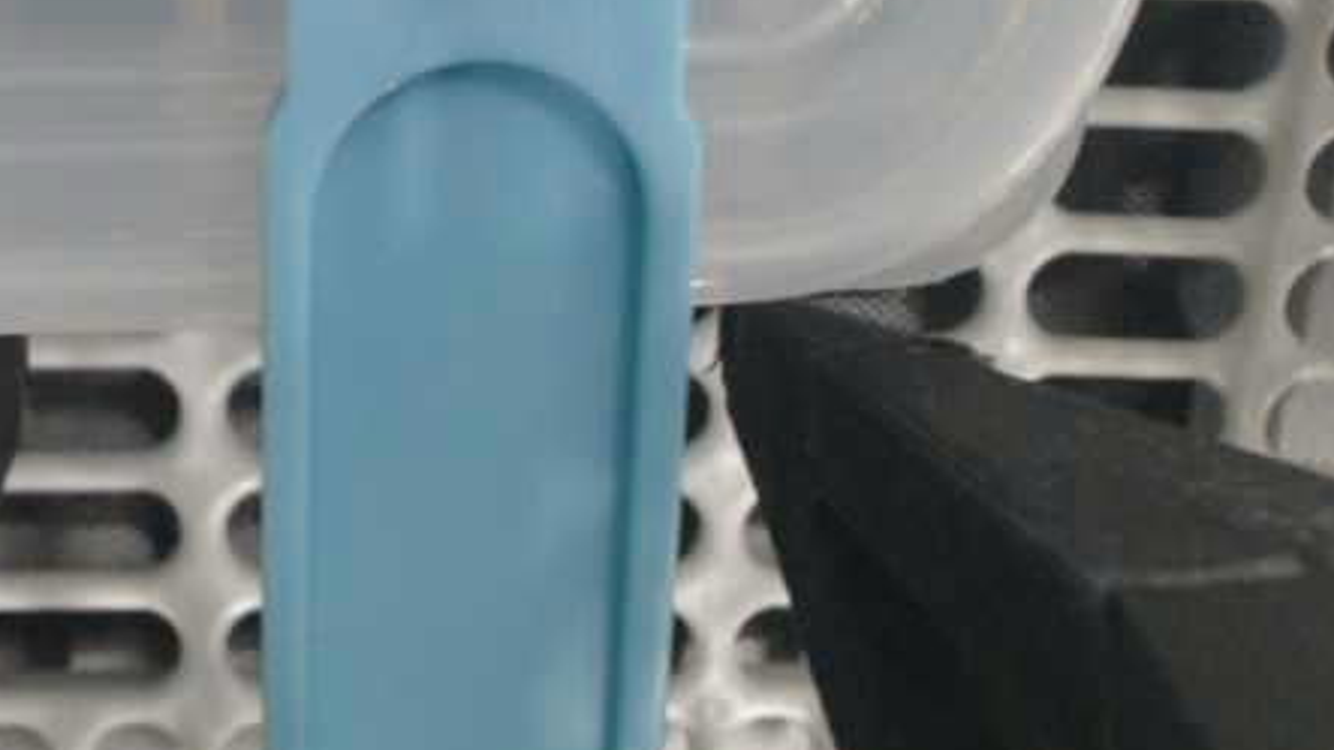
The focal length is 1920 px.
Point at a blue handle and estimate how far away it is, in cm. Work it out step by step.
Location: (480, 570)
Edge pixels: (266, 430), (676, 434)
Size in the image = √((676 - 266)² + (434 - 430)²) = 410 px
True size ≈ 2.4 cm
Depth = focal length · true size / size in the image = 1920 · 2.4 / 410 = 11.2 cm
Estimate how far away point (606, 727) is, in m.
0.119
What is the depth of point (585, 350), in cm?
11.3
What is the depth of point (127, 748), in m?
0.217
